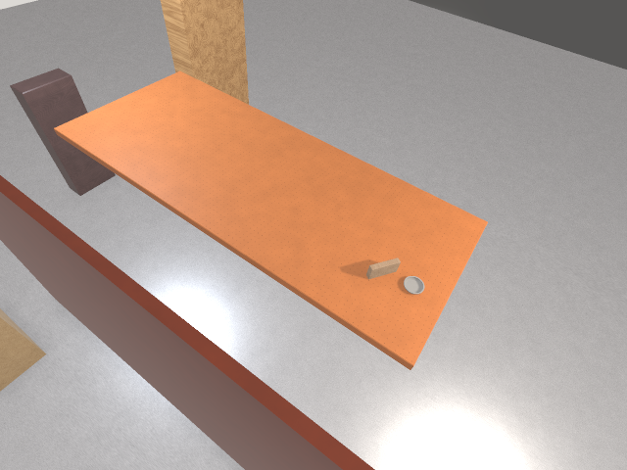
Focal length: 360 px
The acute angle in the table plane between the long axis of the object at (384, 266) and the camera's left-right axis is 20 deg.
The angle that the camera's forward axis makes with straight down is 40 deg.
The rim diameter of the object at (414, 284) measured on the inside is 0.050 m.
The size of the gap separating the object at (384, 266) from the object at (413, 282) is 0.033 m.
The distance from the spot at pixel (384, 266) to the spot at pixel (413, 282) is 0.103 m.
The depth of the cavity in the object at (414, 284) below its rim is 0.008 m.
